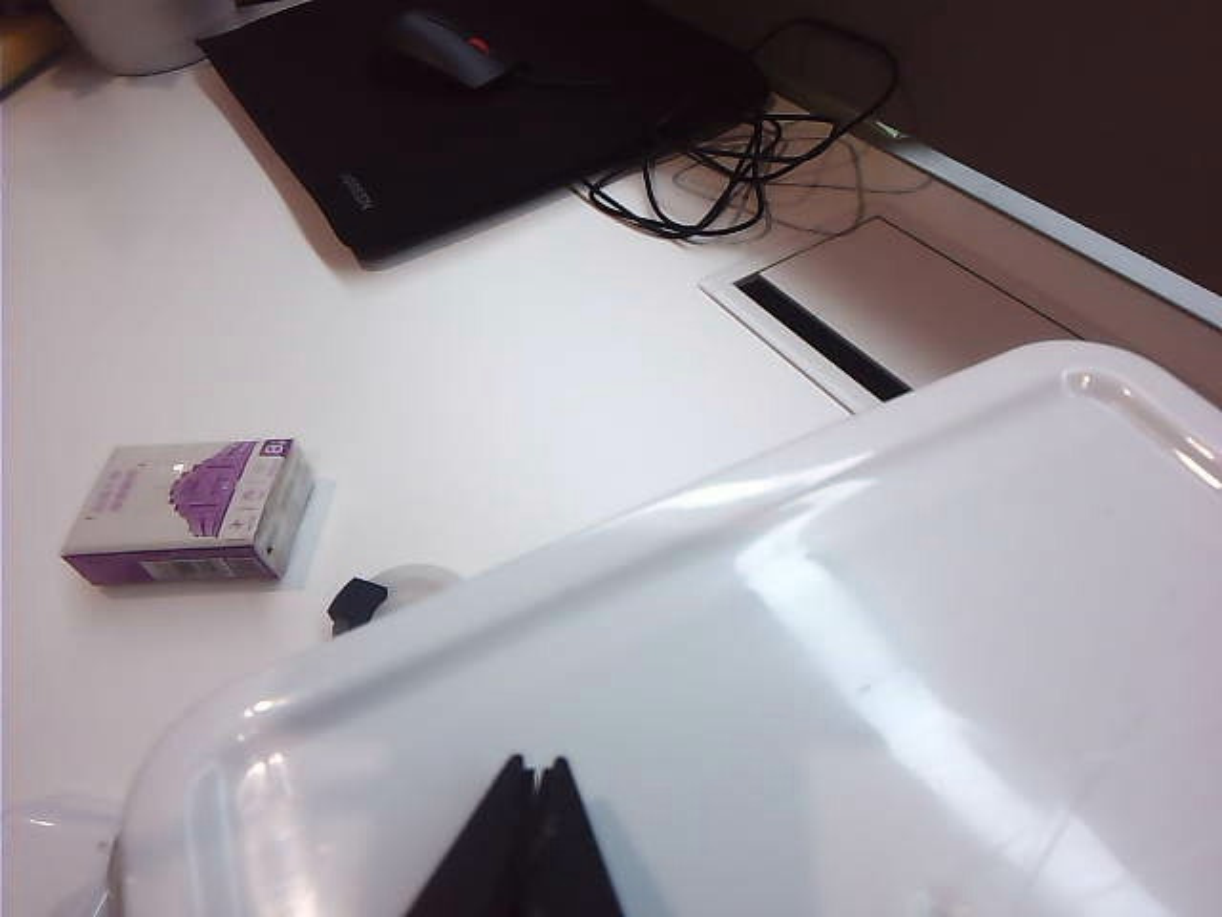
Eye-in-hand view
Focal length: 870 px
Query: Can you tell me if the white-and-purple box at column 197, row 511 is too wide for a gripper that opens to 10 cm? Yes or no?
Result: no
Query: I need the white-and-purple box at column 197, row 511 at the mouse. Do I move it left or right in the picture?
Result: right
Query: does moving the mouse to the white-and-purple box at column 197, row 511 mean bringing it closer to the camera or farther from the camera?
Result: closer
Query: Measured from the mouse, is the white-and-purple box at column 197, row 511 up or down in the camera frame?
Result: down
